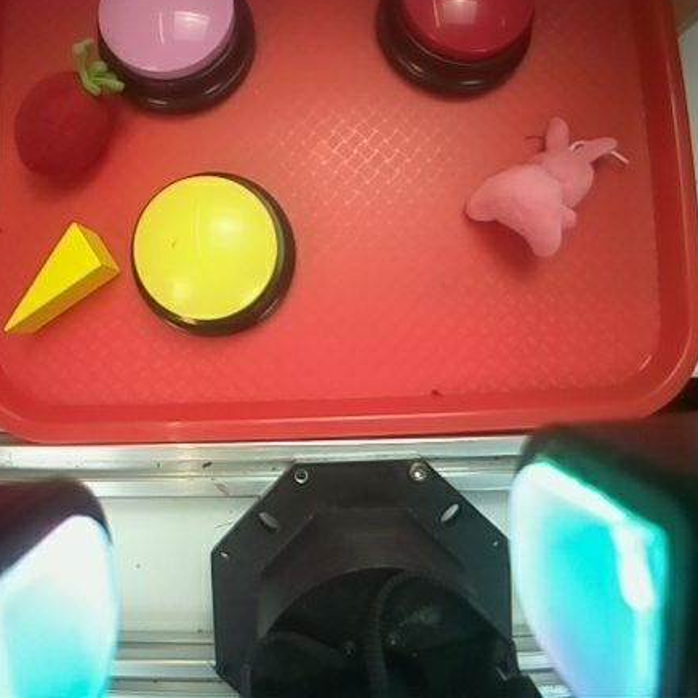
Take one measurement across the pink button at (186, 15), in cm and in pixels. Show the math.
Physical size ~ 7.2 cm
Endpoints: (98, 15), (236, 15)
Size in pixels = 236 - 98 = 138 px
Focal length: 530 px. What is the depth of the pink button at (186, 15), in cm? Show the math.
Distance from the camera = focal length * physical size / size in pixels = 530 * 7.2 / 138 = 27.7 cm
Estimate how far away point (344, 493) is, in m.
0.268
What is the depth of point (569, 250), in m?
0.294
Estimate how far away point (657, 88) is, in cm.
29.1
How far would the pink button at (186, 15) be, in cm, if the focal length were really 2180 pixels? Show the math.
Distance from the camera = focal length * physical size / size in pixels = 2180 * 7.2 / 138 = 113.7 cm
